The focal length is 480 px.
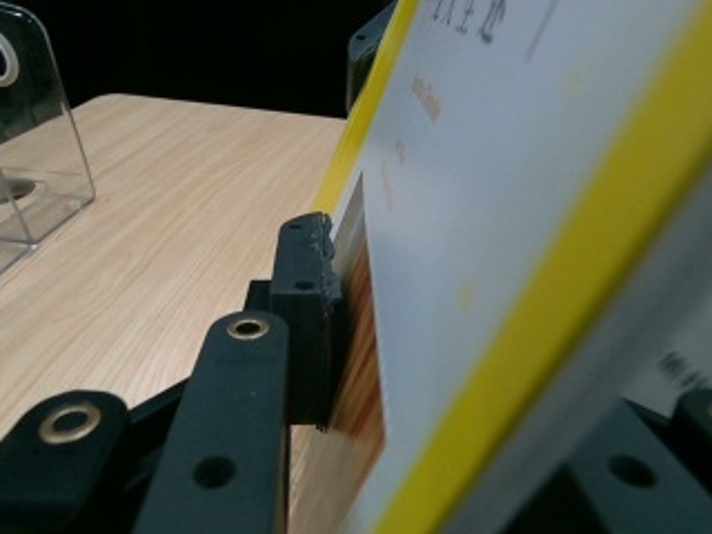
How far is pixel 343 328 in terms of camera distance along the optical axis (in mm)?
100

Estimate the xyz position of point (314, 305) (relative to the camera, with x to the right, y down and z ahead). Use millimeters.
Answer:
(-8, 7, 90)

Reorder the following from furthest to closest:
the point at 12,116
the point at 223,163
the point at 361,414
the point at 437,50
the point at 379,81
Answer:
1. the point at 223,163
2. the point at 12,116
3. the point at 379,81
4. the point at 437,50
5. the point at 361,414

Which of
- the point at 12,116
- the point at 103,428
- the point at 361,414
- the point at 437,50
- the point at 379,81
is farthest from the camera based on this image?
the point at 12,116

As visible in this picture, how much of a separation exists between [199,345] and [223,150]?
267 millimetres

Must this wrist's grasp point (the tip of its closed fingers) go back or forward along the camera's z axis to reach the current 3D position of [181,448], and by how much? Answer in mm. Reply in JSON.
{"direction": "back", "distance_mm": 57}

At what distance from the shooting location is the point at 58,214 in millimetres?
365

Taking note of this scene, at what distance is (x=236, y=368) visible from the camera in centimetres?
6.9

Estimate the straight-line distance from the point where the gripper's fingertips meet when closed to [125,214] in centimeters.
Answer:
32.5

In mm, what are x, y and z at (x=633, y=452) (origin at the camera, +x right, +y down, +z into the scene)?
(32, 21, 57)

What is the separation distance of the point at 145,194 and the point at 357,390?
0.372 meters

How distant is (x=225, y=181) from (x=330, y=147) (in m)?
0.120

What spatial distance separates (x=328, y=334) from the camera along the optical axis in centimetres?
9.3

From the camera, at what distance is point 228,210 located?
38.6 centimetres

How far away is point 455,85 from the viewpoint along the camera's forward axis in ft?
0.298

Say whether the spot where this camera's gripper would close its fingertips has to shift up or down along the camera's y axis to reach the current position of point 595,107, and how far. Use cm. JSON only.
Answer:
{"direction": "up", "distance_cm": 1.9}

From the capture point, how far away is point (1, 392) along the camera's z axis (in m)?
0.236

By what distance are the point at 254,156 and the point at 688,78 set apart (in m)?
0.453

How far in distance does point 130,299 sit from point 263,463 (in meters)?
0.277

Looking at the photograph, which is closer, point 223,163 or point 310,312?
point 310,312

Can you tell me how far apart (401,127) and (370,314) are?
0.049 m

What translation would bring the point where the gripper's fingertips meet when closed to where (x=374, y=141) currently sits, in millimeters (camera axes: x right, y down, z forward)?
(2, -37, 22)

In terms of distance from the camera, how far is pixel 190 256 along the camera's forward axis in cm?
33.5

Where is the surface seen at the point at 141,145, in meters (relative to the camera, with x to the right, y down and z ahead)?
(-0.219, -0.124, 0.478)

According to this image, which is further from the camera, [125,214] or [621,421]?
[125,214]

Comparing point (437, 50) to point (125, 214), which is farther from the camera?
point (125, 214)

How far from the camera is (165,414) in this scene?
0.071m
